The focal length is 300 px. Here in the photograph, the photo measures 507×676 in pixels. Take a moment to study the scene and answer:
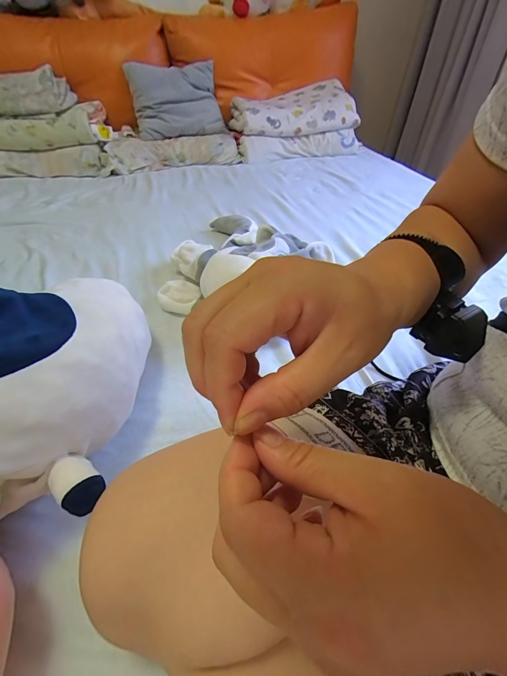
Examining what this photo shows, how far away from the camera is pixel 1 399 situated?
0.789 feet

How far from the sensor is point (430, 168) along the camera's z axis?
189.0cm

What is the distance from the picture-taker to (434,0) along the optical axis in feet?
5.972

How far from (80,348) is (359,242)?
2.301ft

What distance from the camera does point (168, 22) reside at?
1487 millimetres

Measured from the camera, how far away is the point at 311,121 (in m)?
1.406

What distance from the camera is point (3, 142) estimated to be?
1.243m

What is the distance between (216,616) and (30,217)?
113.4cm

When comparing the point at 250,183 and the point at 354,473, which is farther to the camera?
the point at 250,183

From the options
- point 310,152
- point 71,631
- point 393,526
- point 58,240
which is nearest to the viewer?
point 393,526

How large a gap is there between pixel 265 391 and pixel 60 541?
1.041ft

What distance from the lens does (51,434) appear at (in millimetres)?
263

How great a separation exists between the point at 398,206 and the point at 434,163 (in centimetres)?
129.4

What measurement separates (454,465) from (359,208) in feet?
3.013

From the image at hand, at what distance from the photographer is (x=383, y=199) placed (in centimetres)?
101.9

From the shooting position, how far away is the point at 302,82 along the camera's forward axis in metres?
1.662

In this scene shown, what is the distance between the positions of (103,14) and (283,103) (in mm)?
956

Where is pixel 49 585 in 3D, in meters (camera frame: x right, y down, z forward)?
(-0.187, 0.227, 0.279)

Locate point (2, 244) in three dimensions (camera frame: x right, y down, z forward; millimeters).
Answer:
(-662, -246, 803)

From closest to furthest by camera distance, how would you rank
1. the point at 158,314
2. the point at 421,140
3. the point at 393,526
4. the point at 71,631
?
the point at 393,526 < the point at 71,631 < the point at 158,314 < the point at 421,140

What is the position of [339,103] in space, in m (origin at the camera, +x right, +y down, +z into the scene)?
(0.409, -1.116, 1.447)

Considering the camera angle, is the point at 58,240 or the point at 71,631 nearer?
the point at 71,631

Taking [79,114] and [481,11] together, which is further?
[481,11]
